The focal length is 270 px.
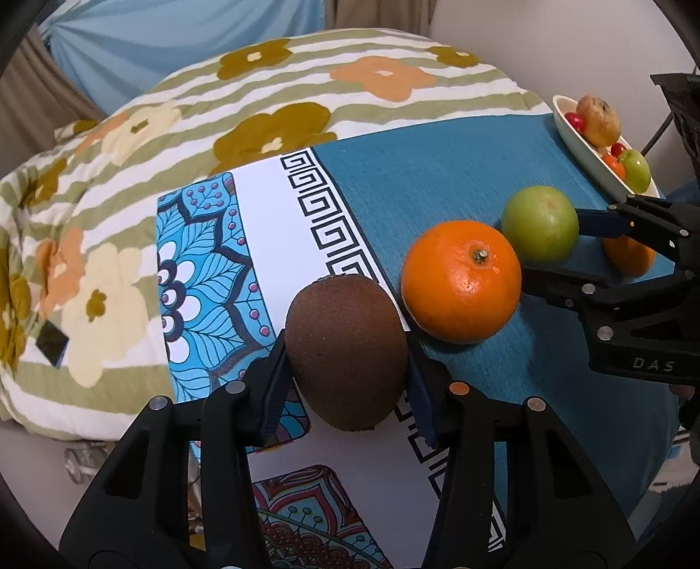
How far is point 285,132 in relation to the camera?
1.551 feet

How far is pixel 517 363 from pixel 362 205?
0.13 metres

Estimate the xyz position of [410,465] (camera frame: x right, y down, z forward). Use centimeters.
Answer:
(2.9, 9.2, 9.8)

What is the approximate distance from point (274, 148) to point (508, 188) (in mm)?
419

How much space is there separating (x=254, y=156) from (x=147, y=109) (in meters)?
0.54

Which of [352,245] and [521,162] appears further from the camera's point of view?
[521,162]

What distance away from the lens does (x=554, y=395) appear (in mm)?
108

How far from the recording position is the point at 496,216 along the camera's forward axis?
6.37 inches

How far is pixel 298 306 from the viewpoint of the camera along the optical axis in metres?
0.10

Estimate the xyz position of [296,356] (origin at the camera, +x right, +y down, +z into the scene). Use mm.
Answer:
(-19, 32, 92)

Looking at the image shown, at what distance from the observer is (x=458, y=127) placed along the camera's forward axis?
0.21 meters

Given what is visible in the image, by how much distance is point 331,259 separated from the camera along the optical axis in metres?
0.15

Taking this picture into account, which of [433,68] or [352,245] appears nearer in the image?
[352,245]

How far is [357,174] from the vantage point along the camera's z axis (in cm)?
17.6

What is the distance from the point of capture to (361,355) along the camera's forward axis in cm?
8.8

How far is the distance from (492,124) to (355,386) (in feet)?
0.89

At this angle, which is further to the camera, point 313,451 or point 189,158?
point 189,158

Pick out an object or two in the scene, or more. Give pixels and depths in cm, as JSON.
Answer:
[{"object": "kiwi", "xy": [347, 350], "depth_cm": 8.8}]
